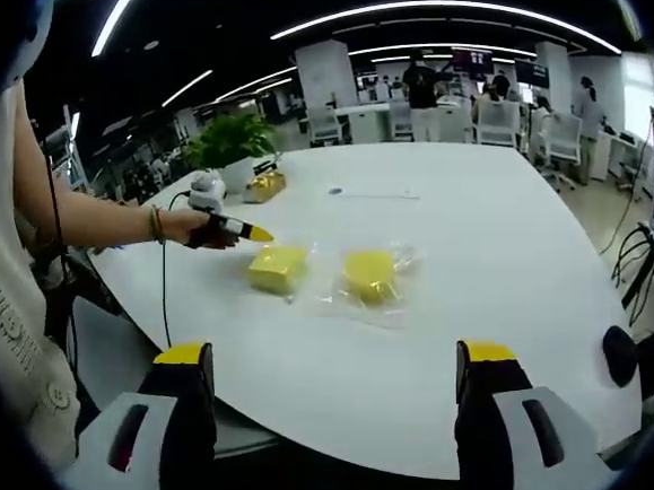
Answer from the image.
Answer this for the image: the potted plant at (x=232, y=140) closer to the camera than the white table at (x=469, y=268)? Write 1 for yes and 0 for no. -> 0
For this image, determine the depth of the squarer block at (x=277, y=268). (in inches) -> Roughly 15.6 in.
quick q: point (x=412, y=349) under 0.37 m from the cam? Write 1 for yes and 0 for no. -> 1
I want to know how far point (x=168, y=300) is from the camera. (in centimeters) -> Roughly 44.7 cm.
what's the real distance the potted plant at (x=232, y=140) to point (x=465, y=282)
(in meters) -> Approximately 0.858 m.
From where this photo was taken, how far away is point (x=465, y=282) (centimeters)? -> Roughly 32.5 cm from the viewpoint.
